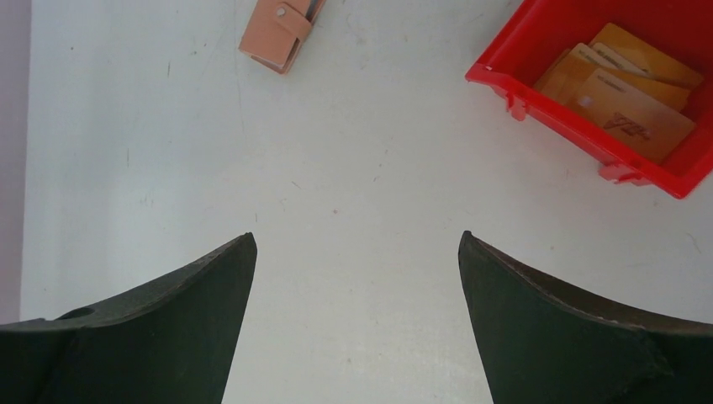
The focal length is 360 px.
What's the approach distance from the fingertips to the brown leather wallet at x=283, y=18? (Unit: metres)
0.329 m in the pointing direction.
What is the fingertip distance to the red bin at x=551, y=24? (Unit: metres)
The fingertips are 0.287 m from the red bin at x=551, y=24.
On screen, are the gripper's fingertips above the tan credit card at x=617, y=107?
No.
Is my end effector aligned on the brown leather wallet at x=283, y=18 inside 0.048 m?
no
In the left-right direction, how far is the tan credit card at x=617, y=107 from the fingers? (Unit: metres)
0.216 m right or so.
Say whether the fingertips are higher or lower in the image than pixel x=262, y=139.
In the image, the fingertips appear lower than pixel x=262, y=139.
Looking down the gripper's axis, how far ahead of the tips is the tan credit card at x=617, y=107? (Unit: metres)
About 0.167 m along the axis.
